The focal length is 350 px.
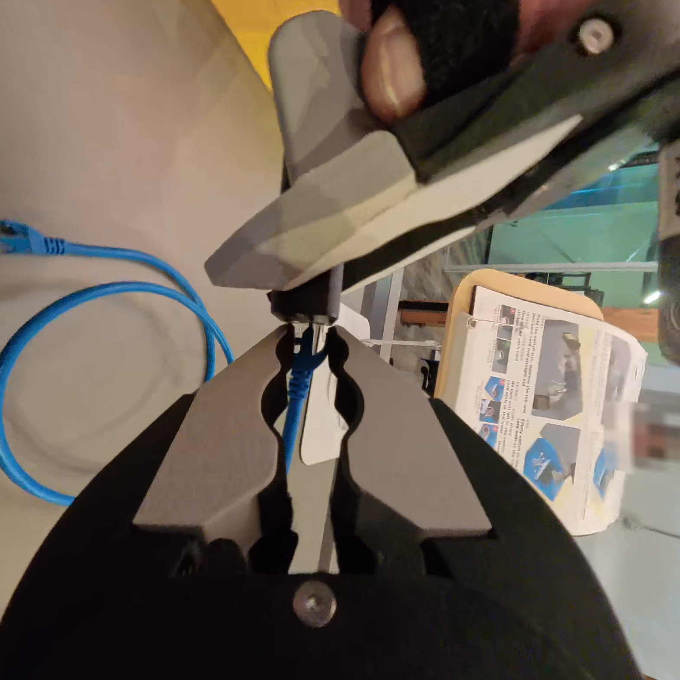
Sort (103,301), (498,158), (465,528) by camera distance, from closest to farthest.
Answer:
1. (465,528)
2. (498,158)
3. (103,301)

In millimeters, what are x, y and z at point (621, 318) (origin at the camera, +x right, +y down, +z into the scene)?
(1770, -118, 2405)

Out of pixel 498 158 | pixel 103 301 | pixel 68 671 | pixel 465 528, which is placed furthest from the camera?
pixel 103 301

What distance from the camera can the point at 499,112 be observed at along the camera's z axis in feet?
0.242

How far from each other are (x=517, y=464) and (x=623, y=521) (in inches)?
177.84

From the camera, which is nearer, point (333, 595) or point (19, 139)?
point (333, 595)

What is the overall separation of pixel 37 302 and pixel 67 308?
0.015 metres

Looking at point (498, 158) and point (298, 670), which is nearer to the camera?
point (298, 670)

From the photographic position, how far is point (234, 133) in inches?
11.87

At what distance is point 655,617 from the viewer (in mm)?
3451

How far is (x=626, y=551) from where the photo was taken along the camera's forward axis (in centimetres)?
363.4

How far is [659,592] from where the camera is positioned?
11.419 ft

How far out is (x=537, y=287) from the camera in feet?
1.538

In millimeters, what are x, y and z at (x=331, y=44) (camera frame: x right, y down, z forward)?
(-3, -70, 89)

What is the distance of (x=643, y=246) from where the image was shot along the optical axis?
452.0 cm

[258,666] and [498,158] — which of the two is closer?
[258,666]

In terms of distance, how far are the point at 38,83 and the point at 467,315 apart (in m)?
0.395

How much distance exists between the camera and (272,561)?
1.272 feet

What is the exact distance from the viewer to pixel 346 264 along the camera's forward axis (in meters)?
0.151

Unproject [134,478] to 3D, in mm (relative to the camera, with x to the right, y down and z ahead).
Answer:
(-42, 28, 66)

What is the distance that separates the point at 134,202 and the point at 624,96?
0.244 meters

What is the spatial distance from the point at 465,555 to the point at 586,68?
0.295 feet

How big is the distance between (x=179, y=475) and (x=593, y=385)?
55.6 centimetres
